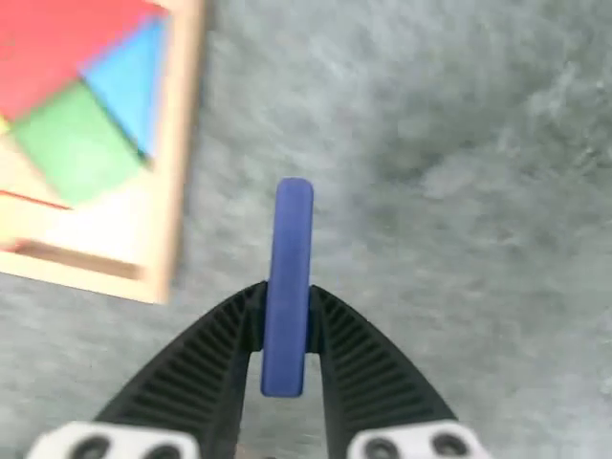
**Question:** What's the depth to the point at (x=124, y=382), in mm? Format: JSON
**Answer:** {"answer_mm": 212}

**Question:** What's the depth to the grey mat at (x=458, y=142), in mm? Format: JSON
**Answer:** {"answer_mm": 167}

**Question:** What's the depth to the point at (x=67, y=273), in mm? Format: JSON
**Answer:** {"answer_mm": 179}

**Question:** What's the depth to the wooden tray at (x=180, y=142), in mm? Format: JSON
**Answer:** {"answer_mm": 159}

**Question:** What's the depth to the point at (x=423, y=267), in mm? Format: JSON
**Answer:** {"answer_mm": 186}

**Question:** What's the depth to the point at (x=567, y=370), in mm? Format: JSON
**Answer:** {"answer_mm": 204}

